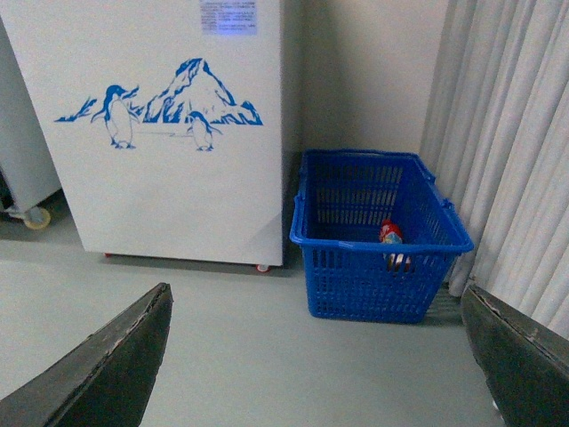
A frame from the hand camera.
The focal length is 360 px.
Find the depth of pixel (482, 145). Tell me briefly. It's roughly 72 centimeters from the lens.
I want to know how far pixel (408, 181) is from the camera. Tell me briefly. About 97 centimeters.
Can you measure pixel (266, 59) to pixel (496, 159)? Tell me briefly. The distance is about 47 centimeters.
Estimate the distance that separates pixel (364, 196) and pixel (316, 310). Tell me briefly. Close to 42 centimeters.
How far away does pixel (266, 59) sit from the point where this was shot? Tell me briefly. It's 65 centimeters away.
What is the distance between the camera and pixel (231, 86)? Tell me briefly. 67 centimeters.
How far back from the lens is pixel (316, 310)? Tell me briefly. The camera is 80 centimeters from pixel (316, 310).
